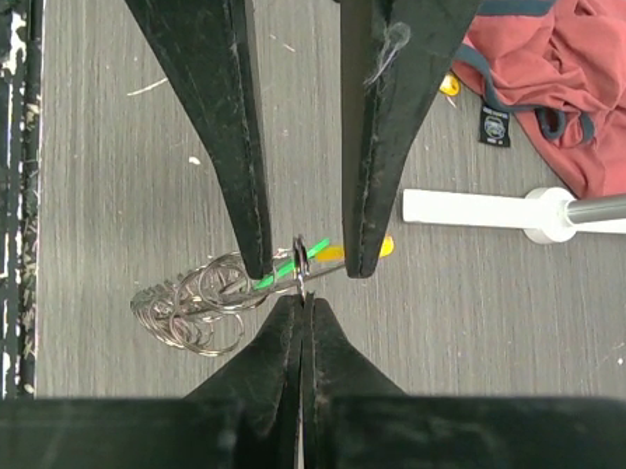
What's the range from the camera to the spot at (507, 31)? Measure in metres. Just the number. 0.532
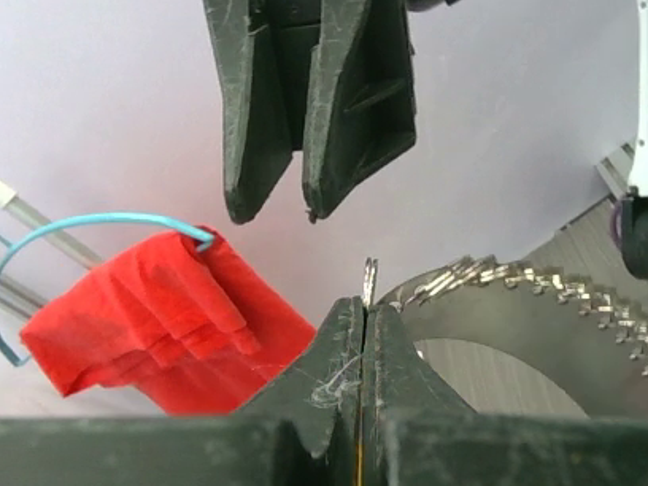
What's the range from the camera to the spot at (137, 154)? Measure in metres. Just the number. 0.796
